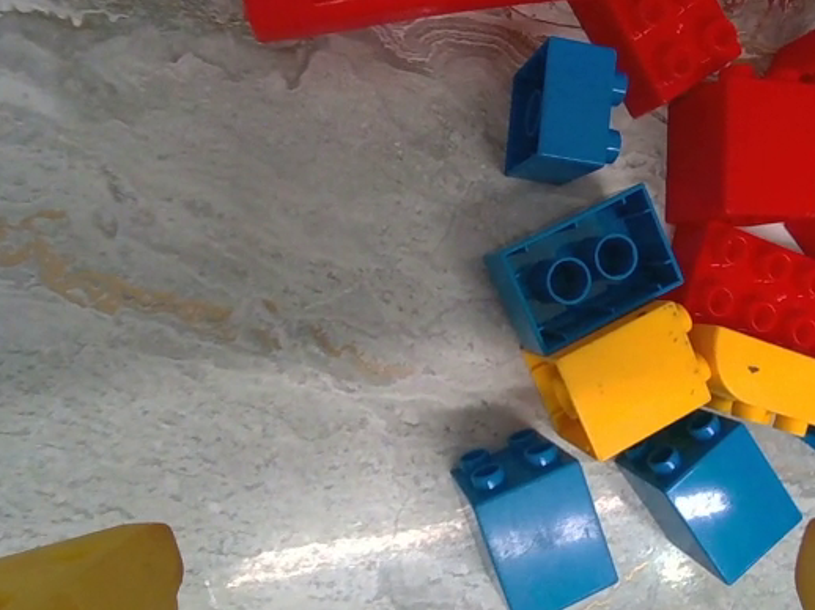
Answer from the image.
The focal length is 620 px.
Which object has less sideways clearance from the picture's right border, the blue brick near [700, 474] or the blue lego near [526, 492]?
the blue brick

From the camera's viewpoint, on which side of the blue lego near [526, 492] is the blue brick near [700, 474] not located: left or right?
left

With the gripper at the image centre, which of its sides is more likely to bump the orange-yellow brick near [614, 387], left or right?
right

